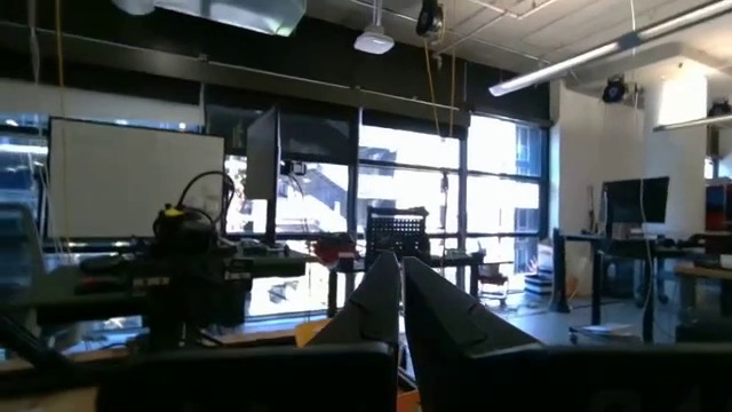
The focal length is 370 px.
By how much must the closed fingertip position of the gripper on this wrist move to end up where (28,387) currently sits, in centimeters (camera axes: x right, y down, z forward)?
(-54.8, 26.4, 46.4)

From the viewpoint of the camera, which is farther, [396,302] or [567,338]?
[567,338]

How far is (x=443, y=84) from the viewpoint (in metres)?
4.522

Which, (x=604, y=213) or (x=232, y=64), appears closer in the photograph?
(x=604, y=213)

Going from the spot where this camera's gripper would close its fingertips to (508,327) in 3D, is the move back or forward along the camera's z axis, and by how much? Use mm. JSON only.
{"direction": "back", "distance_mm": 44}

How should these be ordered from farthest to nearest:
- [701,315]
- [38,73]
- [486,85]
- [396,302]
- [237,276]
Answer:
1. [486,85]
2. [38,73]
3. [701,315]
4. [237,276]
5. [396,302]

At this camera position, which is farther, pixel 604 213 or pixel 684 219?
pixel 684 219

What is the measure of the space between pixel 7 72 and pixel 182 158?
1405 millimetres

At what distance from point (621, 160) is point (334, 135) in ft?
13.828

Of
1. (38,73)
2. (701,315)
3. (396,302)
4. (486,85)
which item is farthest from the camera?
(486,85)

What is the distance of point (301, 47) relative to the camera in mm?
3760

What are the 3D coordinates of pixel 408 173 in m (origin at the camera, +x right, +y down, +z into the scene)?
(0.421, -0.382, 4.363)

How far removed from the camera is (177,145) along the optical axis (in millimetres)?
3156

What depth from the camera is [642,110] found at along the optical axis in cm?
517.1

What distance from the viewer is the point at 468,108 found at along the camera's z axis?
4.674m

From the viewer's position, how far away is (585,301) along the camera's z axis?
14.820ft

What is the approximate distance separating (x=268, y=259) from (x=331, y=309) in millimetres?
1770

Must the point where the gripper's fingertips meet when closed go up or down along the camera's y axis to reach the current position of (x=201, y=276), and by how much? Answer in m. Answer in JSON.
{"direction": "down", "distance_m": 0.092}

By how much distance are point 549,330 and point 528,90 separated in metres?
3.213

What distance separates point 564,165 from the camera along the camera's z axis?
203.37 inches

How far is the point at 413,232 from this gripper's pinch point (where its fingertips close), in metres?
2.576

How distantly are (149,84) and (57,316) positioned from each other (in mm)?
3012

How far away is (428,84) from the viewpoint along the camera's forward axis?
441.6 centimetres

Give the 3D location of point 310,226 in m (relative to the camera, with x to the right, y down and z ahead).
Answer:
(-0.643, 0.207, 3.825)

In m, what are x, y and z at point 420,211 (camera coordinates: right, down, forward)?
(0.341, 0.038, 2.677)

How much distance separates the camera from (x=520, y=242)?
5080 millimetres

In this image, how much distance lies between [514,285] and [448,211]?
4.545 feet
